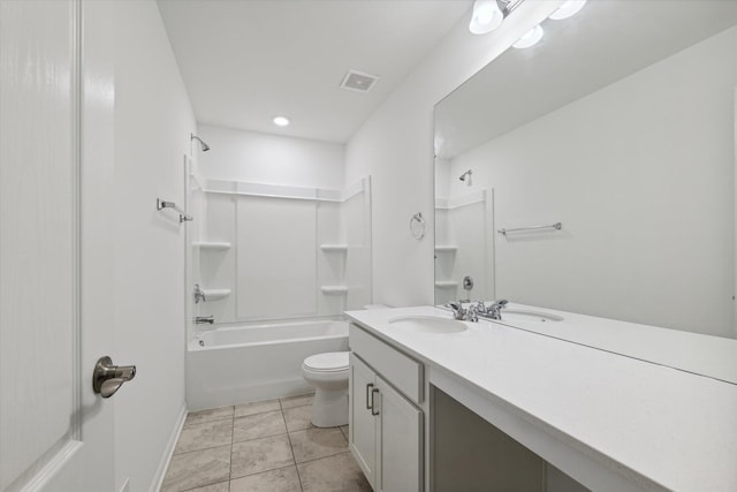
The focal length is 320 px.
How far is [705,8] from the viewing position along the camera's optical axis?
34.7 inches

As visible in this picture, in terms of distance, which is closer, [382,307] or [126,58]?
[126,58]

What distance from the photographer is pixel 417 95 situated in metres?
2.20

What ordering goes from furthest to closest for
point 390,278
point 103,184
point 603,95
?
point 390,278 > point 603,95 > point 103,184

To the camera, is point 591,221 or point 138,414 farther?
point 138,414

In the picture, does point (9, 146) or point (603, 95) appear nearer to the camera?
point (9, 146)

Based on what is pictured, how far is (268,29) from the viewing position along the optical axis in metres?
1.86

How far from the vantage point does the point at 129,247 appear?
1.25m

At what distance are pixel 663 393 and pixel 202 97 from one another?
10.7 feet

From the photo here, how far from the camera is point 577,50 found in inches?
47.8

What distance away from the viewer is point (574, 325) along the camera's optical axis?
3.92 feet

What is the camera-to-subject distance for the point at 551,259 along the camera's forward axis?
1299mm

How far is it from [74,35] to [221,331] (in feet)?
9.72

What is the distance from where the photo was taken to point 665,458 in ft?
1.69

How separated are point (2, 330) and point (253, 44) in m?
2.16

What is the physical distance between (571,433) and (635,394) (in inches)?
11.6

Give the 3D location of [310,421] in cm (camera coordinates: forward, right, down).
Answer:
(231, -43, 128)

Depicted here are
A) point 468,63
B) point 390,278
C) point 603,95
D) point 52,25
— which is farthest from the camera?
point 390,278

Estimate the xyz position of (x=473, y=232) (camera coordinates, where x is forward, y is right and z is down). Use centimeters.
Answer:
(173, 58, -8)

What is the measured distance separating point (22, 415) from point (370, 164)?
282 centimetres

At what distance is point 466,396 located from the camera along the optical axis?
2.97 ft

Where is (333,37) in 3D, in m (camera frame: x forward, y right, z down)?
(1.92, -0.21, -1.27)

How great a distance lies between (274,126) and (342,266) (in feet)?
5.54
